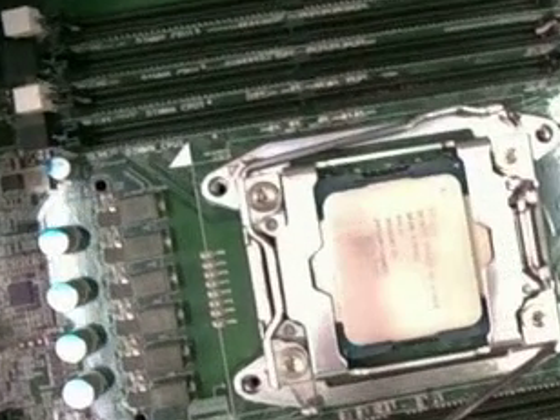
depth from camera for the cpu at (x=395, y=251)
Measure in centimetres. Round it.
20 cm
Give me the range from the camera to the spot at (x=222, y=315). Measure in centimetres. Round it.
21 cm
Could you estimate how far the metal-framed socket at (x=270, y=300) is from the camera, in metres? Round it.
0.20 m
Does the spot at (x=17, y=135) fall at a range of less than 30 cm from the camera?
yes
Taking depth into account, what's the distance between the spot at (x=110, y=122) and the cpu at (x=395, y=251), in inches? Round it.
3 in
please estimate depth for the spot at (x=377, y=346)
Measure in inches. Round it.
8 in
